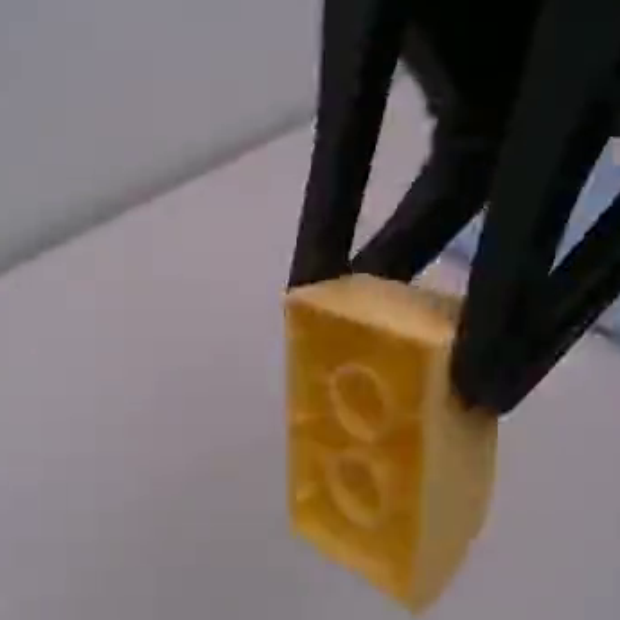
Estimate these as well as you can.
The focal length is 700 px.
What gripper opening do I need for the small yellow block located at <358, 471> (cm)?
3.5 cm.

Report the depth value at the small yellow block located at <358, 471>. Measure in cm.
11.3 cm.

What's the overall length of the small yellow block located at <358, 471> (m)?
0.052 m.

